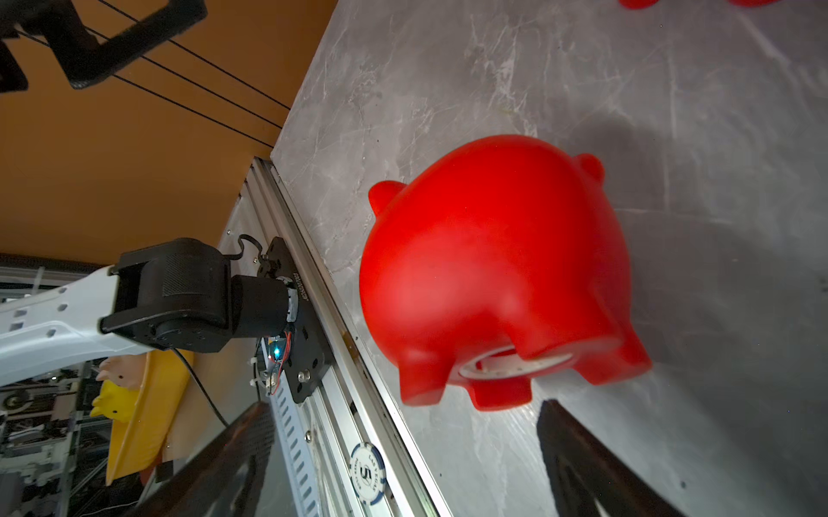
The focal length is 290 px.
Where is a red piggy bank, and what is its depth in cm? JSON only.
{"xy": [496, 268], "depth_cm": 8.7}
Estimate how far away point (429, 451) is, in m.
0.199
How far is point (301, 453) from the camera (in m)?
0.292
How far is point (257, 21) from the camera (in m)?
0.417
